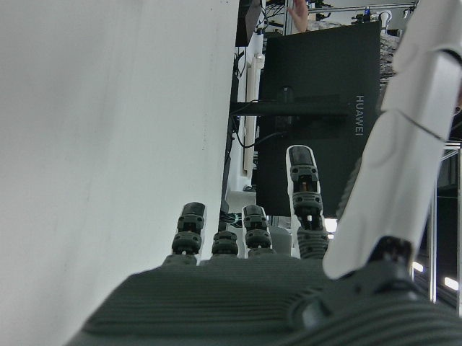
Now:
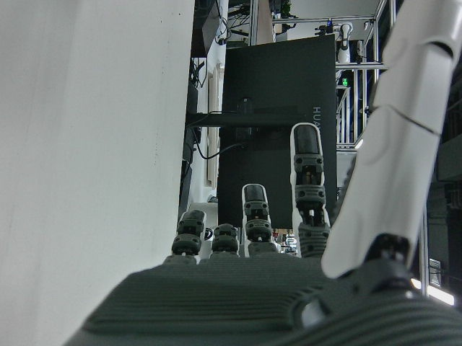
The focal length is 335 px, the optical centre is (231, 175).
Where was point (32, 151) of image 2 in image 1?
[106, 130]
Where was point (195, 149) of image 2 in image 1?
[234, 138]
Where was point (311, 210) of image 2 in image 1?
moved
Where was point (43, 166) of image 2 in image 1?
[115, 144]
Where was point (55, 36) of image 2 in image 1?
[126, 22]
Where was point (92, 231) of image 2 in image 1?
[152, 209]
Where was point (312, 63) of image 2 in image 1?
[356, 51]
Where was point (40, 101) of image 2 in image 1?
[113, 84]
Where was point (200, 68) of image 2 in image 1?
[240, 58]
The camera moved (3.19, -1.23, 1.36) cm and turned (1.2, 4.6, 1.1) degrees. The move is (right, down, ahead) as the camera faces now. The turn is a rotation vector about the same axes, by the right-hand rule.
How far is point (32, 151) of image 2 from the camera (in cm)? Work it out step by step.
Same point in image 1: (106, 130)
Lens distortion: small
With the camera's turn undone = (106, 130) rotated by (-1.2, -4.6, -1.1) degrees = (74, 138)
Disparity in x = 74 - 32 = 42 px
Pixels from centre = 74 - 231 = -157 px
Depth = (focal length × move right - pixels from centre × move ahead) / disparity = (335 × 3.19 - (-157) × 1.36) / 42 = (1068.65 - (-213.52)) / 42 = 1282.17 / 42 = 30.5 cm
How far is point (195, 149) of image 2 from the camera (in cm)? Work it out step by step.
Same point in image 1: (234, 138)
Lens distortion: small
With the camera's turn undone = (234, 138) rotated by (-1.2, -4.6, -1.1) degrees = (206, 145)
Disparity in x = 206 - 195 = 11 px
Pixels from centre = 206 - 231 = -25 px
Depth = (focal length × move right - pixels from centre × move ahead) / disparity = (335 × 3.19 - (-25) × 1.36) / 11 = (1068.65 - (-34)) / 11 = 1102.65 / 11 = 100.2 cm
